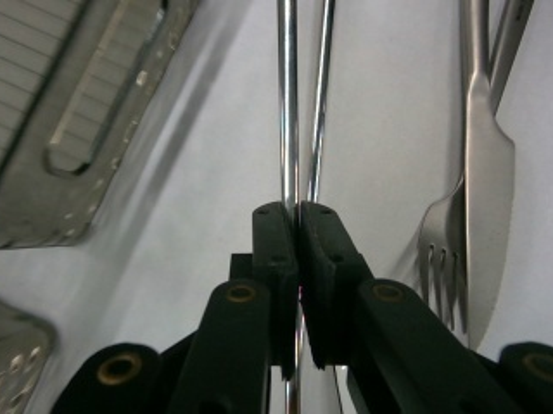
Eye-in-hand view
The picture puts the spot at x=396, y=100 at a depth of 0.187m.
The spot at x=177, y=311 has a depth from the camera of 0.176m.
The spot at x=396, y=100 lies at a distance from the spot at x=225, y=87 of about 0.085m.
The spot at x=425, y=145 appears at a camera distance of 0.186m.
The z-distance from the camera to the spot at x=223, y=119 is 0.184m.
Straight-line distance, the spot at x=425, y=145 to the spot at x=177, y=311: 0.145m.
